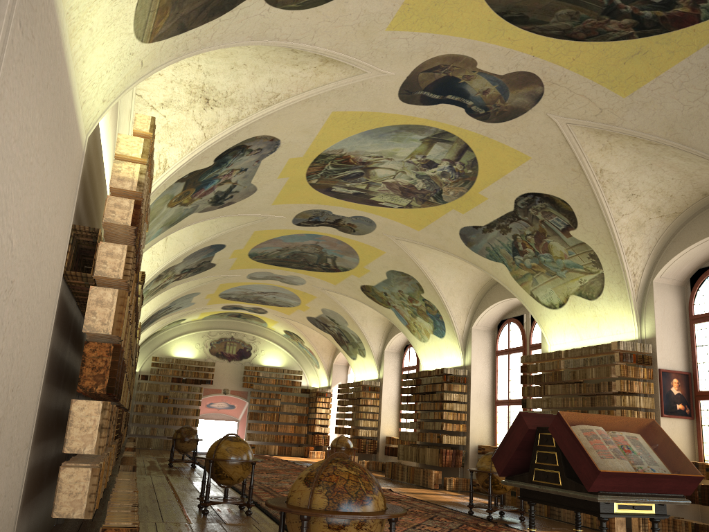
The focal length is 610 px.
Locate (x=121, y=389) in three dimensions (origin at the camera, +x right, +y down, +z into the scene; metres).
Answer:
(-3.14, 1.50, 8.27)

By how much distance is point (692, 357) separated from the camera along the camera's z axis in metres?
13.3

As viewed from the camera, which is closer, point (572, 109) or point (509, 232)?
point (572, 109)

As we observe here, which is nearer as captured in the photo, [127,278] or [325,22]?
[127,278]

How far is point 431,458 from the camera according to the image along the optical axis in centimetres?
2017

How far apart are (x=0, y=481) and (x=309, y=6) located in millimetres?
6091

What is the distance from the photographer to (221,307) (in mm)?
32091

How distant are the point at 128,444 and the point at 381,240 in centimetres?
1293

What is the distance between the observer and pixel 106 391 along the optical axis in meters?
5.90

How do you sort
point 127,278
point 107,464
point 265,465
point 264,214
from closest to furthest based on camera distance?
point 127,278 < point 107,464 < point 264,214 < point 265,465

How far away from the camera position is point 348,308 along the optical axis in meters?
26.7

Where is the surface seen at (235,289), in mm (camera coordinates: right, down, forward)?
(-5320, 520, 27501)

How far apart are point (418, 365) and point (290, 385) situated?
11.4 m

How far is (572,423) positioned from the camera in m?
6.19

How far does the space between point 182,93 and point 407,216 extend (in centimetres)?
824

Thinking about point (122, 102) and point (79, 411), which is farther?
point (122, 102)

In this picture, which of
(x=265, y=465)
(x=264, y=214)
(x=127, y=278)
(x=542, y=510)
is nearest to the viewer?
(x=127, y=278)

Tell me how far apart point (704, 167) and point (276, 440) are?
28.0m

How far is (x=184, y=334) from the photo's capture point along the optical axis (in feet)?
114

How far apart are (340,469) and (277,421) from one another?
30.5m

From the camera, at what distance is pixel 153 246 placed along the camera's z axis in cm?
1722

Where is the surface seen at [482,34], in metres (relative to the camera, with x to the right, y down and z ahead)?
(1.90, -3.62, 9.12)

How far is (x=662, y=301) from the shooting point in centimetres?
1349
